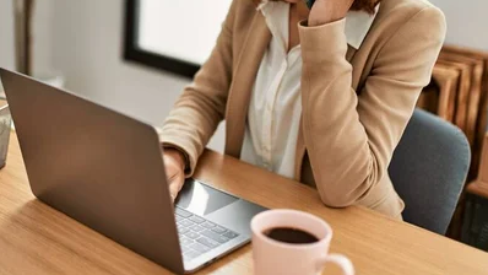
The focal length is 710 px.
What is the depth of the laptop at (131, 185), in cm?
97.7
